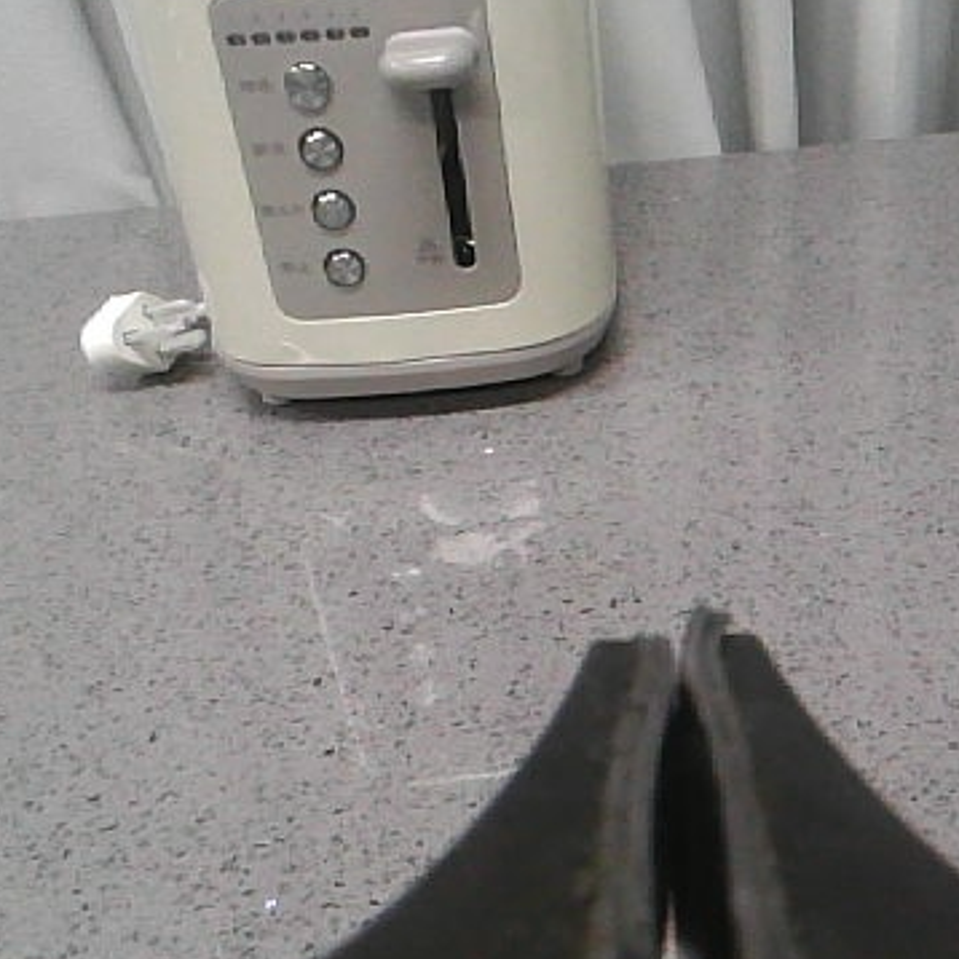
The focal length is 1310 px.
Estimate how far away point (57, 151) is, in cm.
66.7
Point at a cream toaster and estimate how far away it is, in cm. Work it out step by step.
Position in the image: (362, 12)
Edge pixels: (155, 128), (595, 87)
Size in the image = √((595 - 155)² + (128 - 87)²) = 442 px
Real size ≈ 14.4 cm
Depth = focal length · real size / size in the image = 1310 · 14.4 / 442 = 42.7 cm
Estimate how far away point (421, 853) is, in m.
0.307
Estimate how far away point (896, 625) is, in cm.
36.5
